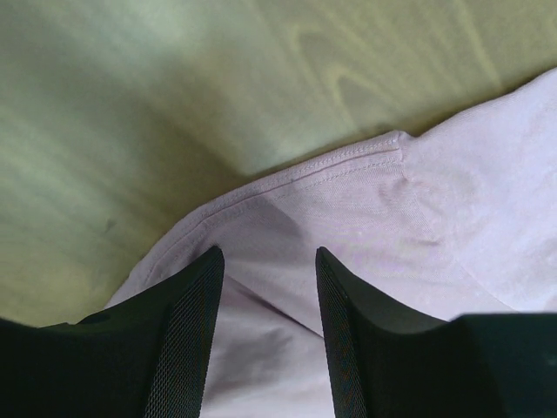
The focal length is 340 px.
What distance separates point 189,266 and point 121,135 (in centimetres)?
5.5

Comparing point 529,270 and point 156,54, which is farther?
point 529,270

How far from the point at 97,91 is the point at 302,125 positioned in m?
0.078

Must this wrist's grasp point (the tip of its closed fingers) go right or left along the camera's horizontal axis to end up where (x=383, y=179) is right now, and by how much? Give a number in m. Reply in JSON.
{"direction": "right", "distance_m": 0.054}

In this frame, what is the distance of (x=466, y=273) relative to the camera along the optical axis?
0.650 feet

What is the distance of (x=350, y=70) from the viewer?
14.1cm

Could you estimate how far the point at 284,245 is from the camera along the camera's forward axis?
15.6cm

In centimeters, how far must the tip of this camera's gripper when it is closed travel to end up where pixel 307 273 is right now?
2.6

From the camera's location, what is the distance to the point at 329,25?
132mm

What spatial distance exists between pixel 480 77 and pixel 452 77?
16 millimetres

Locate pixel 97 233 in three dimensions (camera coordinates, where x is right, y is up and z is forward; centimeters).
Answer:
(-7.3, -0.8, 13.5)

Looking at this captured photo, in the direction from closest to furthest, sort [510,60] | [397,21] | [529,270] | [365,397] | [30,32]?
[365,397] → [30,32] → [397,21] → [510,60] → [529,270]

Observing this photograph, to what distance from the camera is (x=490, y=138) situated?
171mm

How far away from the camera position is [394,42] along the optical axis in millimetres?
142

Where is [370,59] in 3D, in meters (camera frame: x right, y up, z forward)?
(0.037, 0.064, 0.141)

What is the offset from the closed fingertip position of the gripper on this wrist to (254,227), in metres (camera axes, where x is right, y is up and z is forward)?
(-0.006, 0.010, 0.000)

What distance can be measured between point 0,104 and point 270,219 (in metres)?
0.104

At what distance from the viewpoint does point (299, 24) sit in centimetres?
12.9

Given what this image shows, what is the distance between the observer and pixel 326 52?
0.136m

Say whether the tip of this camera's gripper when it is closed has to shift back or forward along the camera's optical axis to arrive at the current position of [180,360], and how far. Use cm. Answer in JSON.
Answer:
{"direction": "back", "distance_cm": 5.8}

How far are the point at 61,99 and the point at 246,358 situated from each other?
0.137 meters

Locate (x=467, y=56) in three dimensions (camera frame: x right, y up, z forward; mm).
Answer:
(85, 72, 153)

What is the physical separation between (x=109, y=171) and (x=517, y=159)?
19.9 cm

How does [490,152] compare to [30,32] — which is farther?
[490,152]

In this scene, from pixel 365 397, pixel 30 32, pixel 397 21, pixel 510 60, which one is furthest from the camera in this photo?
pixel 510 60

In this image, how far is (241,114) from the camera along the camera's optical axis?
13.5 centimetres

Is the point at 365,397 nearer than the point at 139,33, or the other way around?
the point at 365,397
